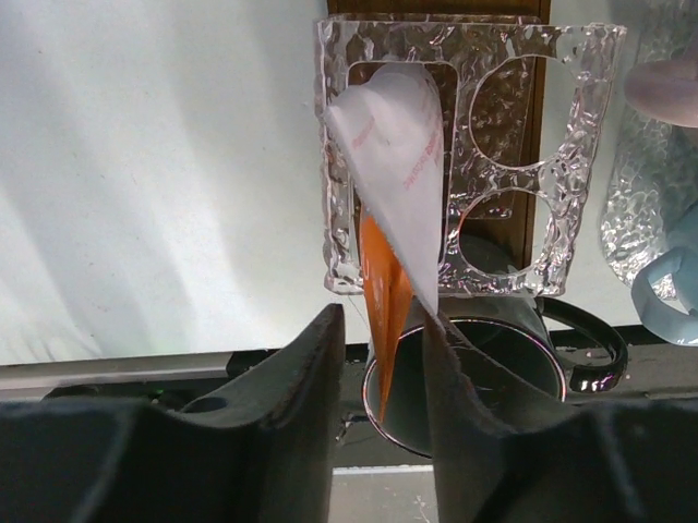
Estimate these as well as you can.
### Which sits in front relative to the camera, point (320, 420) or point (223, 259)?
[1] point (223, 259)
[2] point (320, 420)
[2] point (320, 420)

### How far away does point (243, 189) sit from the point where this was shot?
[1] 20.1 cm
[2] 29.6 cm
[2] 29.6 cm

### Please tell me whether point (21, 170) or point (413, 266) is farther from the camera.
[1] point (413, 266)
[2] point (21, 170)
[2] point (21, 170)

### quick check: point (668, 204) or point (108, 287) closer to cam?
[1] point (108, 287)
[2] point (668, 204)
[2] point (668, 204)

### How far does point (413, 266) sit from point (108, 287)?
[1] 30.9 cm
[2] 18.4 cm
[1] 30.9 cm

